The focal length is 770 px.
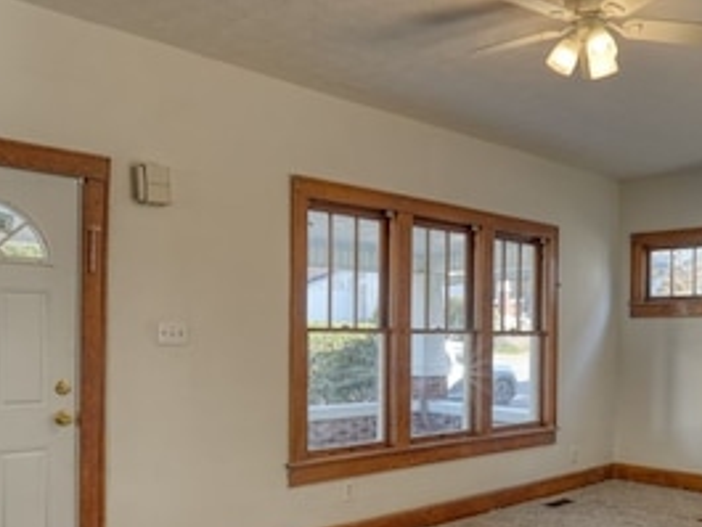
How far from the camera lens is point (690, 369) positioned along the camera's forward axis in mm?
6132

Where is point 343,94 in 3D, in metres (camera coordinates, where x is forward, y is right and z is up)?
(4.71, -0.02, 0.98)

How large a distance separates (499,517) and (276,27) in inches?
139

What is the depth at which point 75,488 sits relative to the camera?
3614 mm

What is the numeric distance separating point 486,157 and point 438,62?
1.74m

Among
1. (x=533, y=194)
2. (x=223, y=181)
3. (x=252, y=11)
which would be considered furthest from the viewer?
(x=533, y=194)

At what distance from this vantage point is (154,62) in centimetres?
404

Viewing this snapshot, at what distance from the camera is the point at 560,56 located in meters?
3.13

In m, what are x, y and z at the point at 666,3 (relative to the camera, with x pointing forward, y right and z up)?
(3.25, 1.34, 1.09)

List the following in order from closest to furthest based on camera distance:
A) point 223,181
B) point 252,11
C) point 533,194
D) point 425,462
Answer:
point 252,11 → point 223,181 → point 425,462 → point 533,194

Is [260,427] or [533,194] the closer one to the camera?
[260,427]

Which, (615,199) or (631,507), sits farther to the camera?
(615,199)

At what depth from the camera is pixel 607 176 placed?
21.8ft

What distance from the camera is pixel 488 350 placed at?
18.6 feet

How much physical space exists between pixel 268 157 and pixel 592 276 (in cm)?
335

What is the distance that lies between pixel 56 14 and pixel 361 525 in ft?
10.4

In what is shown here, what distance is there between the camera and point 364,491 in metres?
4.71

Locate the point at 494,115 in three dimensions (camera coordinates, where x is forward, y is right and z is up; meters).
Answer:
(4.97, 0.93, 0.93)

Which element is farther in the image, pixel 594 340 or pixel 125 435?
pixel 594 340

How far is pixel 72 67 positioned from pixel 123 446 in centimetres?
177

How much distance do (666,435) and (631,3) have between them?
4.50 m

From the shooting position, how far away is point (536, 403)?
6060 mm

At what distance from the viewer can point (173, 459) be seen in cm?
393
